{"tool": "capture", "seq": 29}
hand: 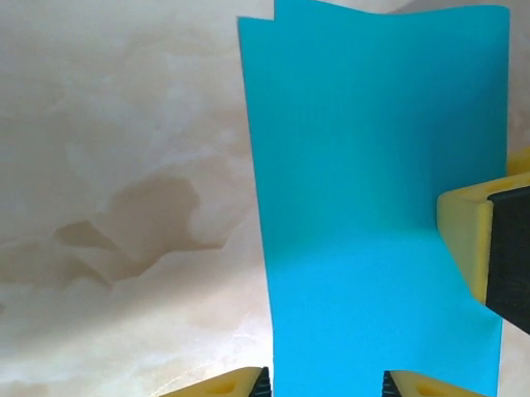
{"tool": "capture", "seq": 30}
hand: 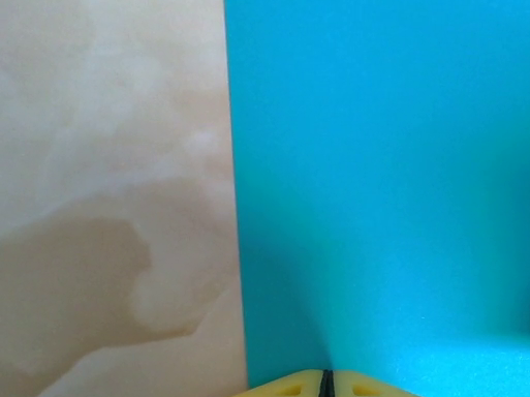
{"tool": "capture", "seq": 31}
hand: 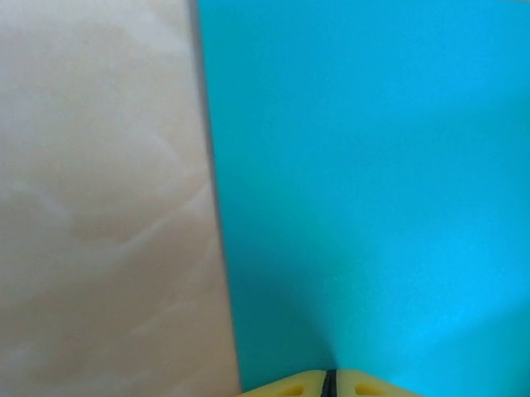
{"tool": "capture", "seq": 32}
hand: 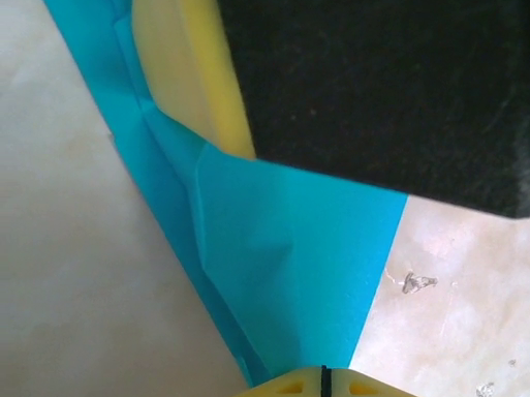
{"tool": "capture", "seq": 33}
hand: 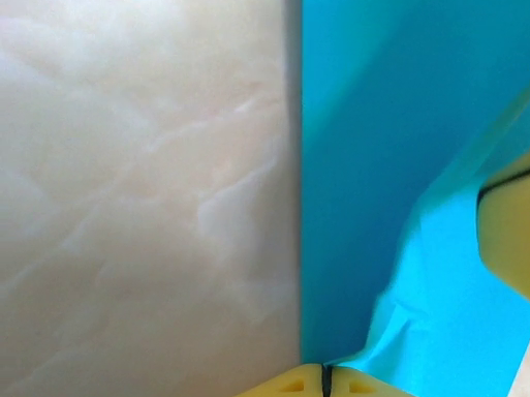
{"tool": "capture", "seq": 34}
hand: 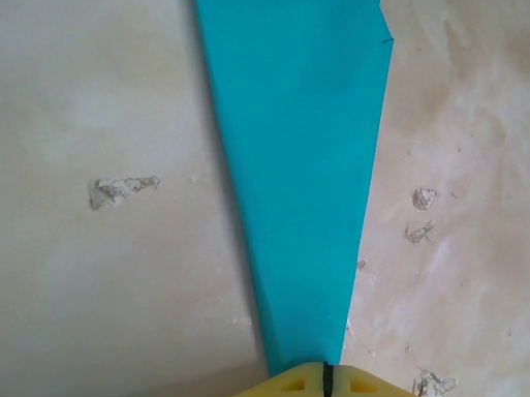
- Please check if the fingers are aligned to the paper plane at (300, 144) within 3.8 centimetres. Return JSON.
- {"estimate": false}
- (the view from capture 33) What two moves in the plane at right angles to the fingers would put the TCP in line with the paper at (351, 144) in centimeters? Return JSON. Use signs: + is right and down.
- {"right_cm": 0.6, "down_cm": -5.0}
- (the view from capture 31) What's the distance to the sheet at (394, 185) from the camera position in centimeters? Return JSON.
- {"estimate_cm": 9.1}
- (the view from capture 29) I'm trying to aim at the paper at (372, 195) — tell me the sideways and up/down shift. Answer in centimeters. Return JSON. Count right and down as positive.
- {"right_cm": 1.7, "down_cm": -1.9}
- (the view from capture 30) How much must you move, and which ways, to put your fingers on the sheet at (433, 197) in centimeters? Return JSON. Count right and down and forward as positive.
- {"right_cm": 2.4, "down_cm": -4.0, "forward_cm": 1.8}
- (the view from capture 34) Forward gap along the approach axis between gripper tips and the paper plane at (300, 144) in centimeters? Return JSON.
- {"estimate_cm": 2.6}
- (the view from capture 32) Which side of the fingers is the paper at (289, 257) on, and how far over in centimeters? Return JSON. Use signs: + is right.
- {"right_cm": -0.9}
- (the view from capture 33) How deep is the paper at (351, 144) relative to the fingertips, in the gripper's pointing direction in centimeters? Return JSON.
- {"estimate_cm": 2.6}
